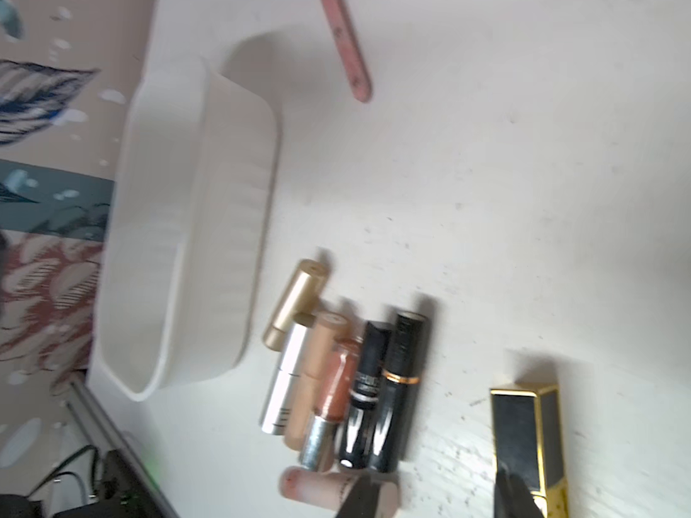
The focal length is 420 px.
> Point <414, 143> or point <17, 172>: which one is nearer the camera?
Point <414, 143>.
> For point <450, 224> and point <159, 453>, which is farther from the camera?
Point <159, 453>.
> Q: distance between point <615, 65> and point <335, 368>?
20.7 cm.
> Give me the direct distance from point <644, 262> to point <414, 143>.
14.4 cm.
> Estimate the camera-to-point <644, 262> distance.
15.0 cm.
